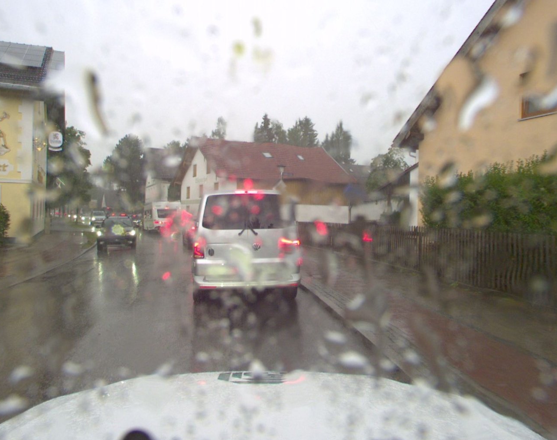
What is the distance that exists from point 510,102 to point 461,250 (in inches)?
232

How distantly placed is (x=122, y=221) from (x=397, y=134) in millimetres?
12221

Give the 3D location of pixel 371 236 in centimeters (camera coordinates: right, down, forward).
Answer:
(258, 45, 1223)

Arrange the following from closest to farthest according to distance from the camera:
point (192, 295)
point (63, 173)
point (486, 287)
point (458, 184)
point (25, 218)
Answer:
1. point (192, 295)
2. point (486, 287)
3. point (458, 184)
4. point (25, 218)
5. point (63, 173)

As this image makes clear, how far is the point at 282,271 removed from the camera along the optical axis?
6.79 meters

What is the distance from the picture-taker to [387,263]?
11341 millimetres

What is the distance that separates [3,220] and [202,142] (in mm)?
27267

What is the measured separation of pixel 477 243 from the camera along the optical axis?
25.5ft

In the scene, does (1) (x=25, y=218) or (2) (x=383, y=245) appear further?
(1) (x=25, y=218)

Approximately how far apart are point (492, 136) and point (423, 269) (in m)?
5.21

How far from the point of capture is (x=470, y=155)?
1306 cm

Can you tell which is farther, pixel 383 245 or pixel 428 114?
pixel 428 114

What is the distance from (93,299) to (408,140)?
11586 mm

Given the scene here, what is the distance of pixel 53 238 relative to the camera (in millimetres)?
23779

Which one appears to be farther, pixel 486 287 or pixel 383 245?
pixel 383 245

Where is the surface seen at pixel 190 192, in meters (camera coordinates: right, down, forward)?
(-9.90, -2.95, 45.71)

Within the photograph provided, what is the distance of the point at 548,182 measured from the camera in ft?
21.9

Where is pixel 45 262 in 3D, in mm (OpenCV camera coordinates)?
(-7902, 1416, 13612)

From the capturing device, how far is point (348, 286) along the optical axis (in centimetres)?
817

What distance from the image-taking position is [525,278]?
691 cm

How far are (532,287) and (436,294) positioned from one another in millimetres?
1420

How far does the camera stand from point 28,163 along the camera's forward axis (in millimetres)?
17651

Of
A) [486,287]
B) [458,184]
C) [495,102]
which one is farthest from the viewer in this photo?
[495,102]
